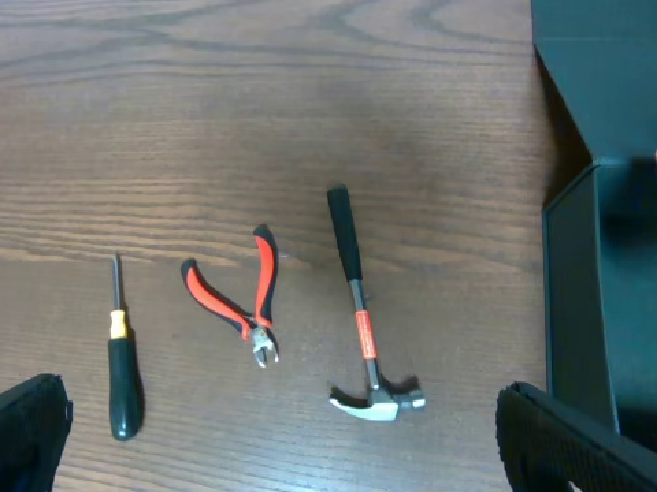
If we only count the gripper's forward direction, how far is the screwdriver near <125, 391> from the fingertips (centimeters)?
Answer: 18.7 cm
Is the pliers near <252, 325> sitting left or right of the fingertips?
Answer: Left
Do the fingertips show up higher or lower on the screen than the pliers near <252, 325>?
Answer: Lower
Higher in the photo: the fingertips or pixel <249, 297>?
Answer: Pixel <249, 297>
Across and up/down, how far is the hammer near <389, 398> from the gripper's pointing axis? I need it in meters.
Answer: Right 0.074 m, then down 0.161 m
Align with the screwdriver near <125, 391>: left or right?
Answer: Left
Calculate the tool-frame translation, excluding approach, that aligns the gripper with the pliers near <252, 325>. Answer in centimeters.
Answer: Left 2.5 cm, then down 13.8 cm
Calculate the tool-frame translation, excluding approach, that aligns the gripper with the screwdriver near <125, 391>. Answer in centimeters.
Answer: Left 12.3 cm, then down 17.9 cm
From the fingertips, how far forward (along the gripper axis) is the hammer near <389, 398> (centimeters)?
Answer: 16.3 cm
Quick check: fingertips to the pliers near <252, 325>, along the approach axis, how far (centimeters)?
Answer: 21.6 cm
